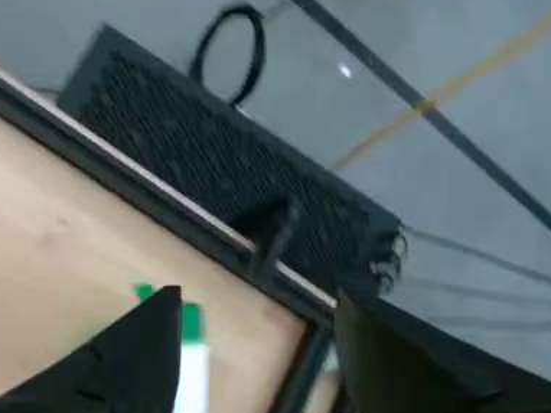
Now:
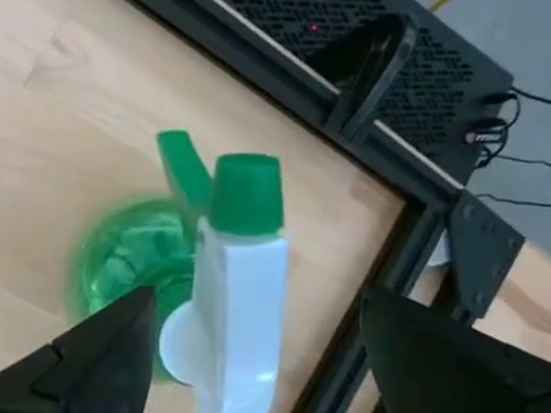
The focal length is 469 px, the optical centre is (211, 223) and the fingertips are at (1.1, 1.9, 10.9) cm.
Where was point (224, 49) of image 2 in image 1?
[167, 217]
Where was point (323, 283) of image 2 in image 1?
[248, 385]
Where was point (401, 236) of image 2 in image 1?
[304, 347]
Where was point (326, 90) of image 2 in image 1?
[242, 246]
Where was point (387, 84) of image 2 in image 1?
[285, 240]
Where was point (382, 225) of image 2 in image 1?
[291, 340]
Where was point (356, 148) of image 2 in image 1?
[267, 286]
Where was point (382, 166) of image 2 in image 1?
[286, 298]
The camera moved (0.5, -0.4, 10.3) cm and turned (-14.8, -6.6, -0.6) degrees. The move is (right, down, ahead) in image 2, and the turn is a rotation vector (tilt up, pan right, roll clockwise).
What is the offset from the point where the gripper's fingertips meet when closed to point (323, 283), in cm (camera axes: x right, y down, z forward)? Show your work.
In image 1: (248, 385)
Lens distortion: small
With the camera's turn undone = (248, 385) rotated by (14.8, 6.6, 0.6) degrees = (299, 260)
Parallax in x = 299 - 323 = -24 px
Pixels from centre = 299 - 211 = 88 px
Depth = (focal length × move right - pixels from centre × move ahead) / parallax = (469 × 0.5 - 88 × 10.3) / (-24) = (234.5 - 906.4) / (-24) = -671.9 / (-24) = 28.0 cm
Right of the camera = (x - centre x) × depth / focal length = (323 - 211) × 28.0 / 469 = 6.7 cm
Down from the camera = (y - centre y) × depth / focal length = (283 - 223) × 28.0 / 469 = 3.6 cm
From the fingertips = (right, down, depth) - fingertips = (6.7, 3.6, 28.0) - (1.1, 1.9, 10.9) = (5.6, 1.7, 17.1) cm
Is that point where the fingertips would close? no
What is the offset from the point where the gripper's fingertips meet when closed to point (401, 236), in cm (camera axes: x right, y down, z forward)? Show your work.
In image 1: (304, 347)
Lens distortion: small
With the camera's turn undone = (304, 347) rotated by (14.8, 6.6, 0.6) degrees = (357, 226)
Parallax in x = 357 - 401 = -44 px
Pixels from centre = 357 - 211 = 146 px
Depth = (focal length × move right - pixels from centre × move ahead) / parallax = (469 × 0.5 - 146 × 10.3) / (-44) = (234.5 - 1503.8) / (-44) = -1269.3 / (-44) = 28.8 cm
Right of the camera = (x - centre x) × depth / focal length = (401 - 211) × 28.8 / 469 = 11.7 cm
Down from the camera = (y - centre y) × depth / focal length = (236 - 223) × 28.8 / 469 = 0.8 cm
From the fingertips = (right, down, depth) - fingertips = (11.7, 0.8, 28.8) - (1.1, 1.9, 10.9) = (10.6, -1.1, 17.9) cm
Is that point where the fingertips would close? no
